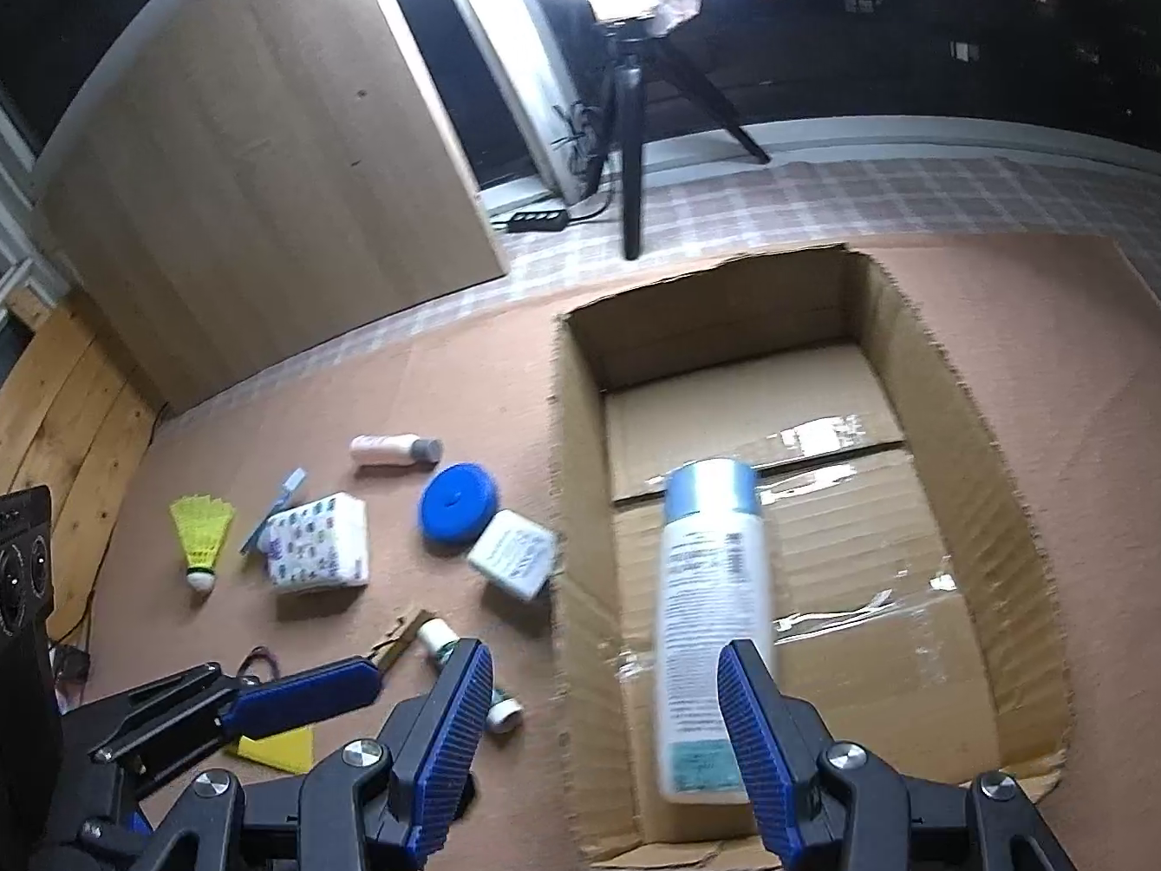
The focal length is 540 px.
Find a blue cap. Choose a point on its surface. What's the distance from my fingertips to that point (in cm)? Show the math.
Where the fingertips would meet: at (606, 662), depth ≈ 12.9 cm
Blue cap: at (713, 488), depth ≈ 22.6 cm
Ahead = object depth - fingertip depth = 22.6 - 12.9 = 9.7 cm
Right of the fingertips ≈ 4.6 cm
Down from the fingertips ≈ -4.7 cm
Total distance = sqrt(ahead^2 + right^2 + down^2) = sqrt(9.7^2 + 4.6^2 + (-4.7)^2) = 11.7 cm
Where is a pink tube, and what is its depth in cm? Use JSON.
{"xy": [393, 449], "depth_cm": 33.2}
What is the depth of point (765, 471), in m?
0.251
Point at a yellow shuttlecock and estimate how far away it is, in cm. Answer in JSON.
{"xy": [204, 532], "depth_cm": 35.7}
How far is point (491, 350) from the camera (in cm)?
37.3
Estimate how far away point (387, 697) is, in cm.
26.4
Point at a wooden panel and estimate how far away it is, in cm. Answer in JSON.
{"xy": [254, 128], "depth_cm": 29.9}
